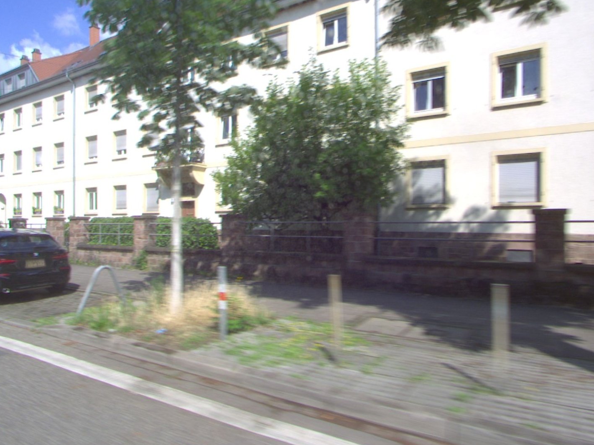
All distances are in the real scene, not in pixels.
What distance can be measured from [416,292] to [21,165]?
103ft

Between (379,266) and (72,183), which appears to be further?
(72,183)

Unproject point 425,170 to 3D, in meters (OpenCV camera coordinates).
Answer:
(4.44, -1.71, 14.17)

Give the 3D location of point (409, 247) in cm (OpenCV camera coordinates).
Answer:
(390, 84, 1428)

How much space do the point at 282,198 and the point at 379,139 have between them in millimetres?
3686

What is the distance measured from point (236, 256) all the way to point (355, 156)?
4.43 meters

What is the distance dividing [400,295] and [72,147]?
24.6m

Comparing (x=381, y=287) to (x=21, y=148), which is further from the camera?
(x=21, y=148)

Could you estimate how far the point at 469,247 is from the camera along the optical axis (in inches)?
522

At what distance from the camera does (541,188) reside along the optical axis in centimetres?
1227

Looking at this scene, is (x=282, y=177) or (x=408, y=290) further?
(x=282, y=177)

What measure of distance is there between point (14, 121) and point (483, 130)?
104 feet

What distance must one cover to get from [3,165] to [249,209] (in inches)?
1094

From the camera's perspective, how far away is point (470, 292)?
7.58 m

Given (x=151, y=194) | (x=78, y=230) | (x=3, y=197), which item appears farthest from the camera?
(x=3, y=197)

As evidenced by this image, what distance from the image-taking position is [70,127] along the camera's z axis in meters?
25.9

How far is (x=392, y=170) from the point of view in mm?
12470

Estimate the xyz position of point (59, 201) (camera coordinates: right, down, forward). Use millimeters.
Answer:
(-15638, -1372, 27004)

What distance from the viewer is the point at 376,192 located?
12206mm

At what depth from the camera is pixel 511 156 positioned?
1270cm

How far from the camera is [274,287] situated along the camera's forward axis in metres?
9.08

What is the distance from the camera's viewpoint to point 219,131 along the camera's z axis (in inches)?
756

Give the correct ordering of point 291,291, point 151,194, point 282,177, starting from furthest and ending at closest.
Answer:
point 151,194, point 282,177, point 291,291
